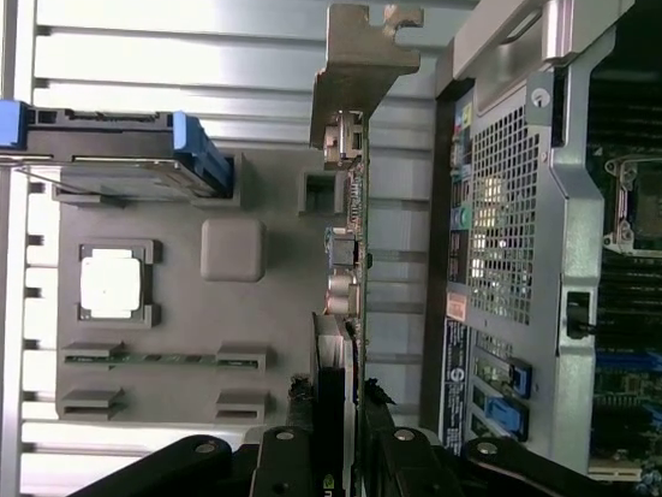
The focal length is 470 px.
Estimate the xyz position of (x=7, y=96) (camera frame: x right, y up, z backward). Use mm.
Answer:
(-248, 116, -351)

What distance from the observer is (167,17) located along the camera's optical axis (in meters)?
0.358

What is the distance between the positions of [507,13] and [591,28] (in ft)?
0.143

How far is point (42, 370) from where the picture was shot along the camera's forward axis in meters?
0.351

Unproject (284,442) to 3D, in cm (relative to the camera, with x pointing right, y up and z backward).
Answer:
(-1.0, -4.2, -10.2)

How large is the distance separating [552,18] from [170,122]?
6.86 inches

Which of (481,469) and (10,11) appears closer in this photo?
(481,469)

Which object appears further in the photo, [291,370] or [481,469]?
[291,370]

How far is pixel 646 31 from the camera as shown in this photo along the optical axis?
0.908ft

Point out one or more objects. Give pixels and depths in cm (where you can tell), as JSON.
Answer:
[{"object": "black cooler block", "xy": [327, 412], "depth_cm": 13.1}, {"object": "gpu", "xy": [359, 262]}, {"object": "open computer case", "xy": [507, 224], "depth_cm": 26.1}, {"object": "grey holder", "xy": [171, 321], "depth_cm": 35.3}, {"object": "silver end bracket", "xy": [357, 75], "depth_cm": 12.2}]

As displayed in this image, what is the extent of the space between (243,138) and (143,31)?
0.112 meters

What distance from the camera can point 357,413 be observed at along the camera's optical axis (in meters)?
0.129

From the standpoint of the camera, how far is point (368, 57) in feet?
0.380

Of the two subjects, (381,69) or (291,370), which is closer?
(381,69)

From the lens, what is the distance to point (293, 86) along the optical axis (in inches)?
14.33

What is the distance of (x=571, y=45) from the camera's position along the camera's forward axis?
0.206 m

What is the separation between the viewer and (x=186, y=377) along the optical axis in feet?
1.156

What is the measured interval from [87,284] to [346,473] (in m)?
0.275
